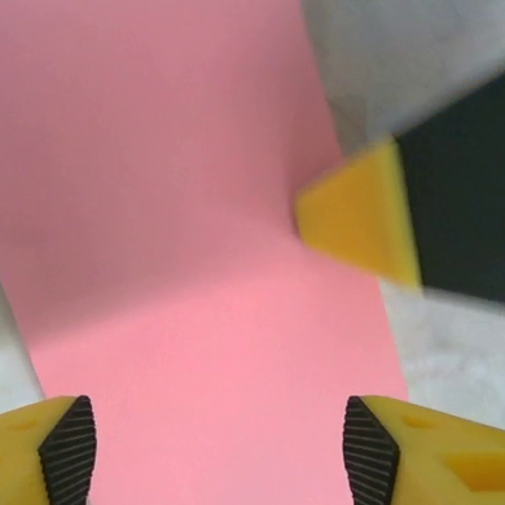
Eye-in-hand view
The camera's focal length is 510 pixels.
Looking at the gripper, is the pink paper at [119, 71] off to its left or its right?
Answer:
Left
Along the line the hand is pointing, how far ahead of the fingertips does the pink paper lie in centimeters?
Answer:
6.9 cm
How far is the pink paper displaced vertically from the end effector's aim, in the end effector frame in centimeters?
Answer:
5.1 cm up
